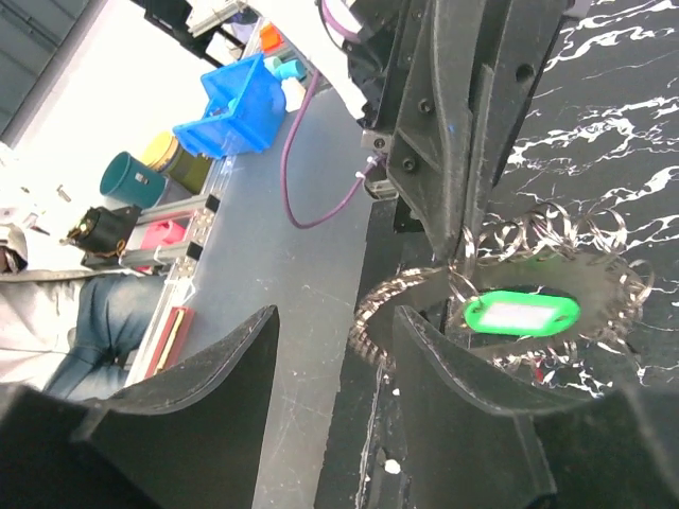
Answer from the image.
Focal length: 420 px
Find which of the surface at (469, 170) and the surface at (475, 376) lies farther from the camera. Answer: surface at (469, 170)
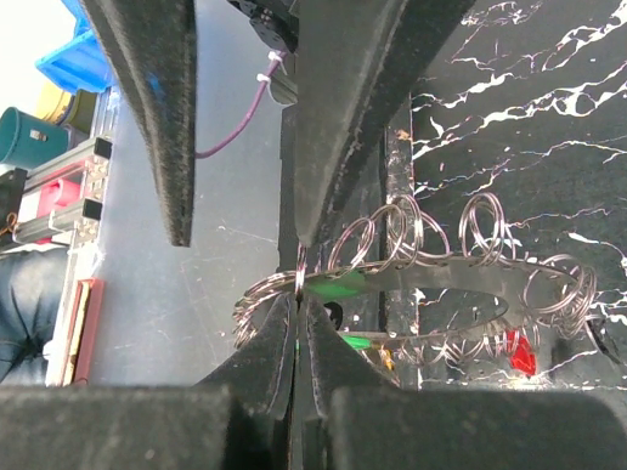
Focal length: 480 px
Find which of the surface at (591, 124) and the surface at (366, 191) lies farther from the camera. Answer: surface at (366, 191)
